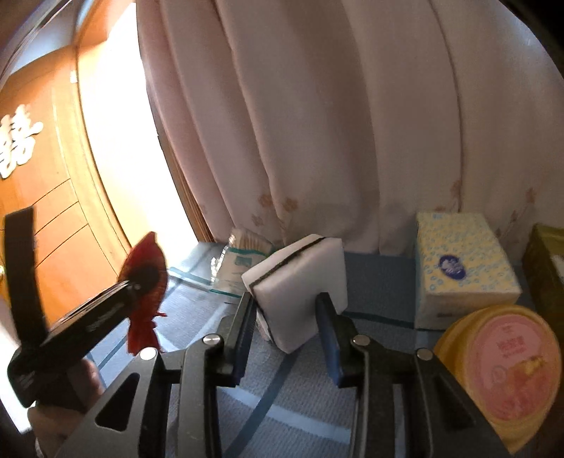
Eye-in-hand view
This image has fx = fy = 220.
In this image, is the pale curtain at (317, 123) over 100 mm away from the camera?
Yep.

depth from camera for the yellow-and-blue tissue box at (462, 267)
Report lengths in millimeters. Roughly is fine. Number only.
126

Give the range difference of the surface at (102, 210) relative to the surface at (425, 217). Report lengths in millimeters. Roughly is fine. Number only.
623

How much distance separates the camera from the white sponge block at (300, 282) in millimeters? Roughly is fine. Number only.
111

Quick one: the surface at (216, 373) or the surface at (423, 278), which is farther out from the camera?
surface at (423, 278)

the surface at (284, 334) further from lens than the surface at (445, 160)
Nope.

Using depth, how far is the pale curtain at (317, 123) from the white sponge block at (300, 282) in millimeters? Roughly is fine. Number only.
160

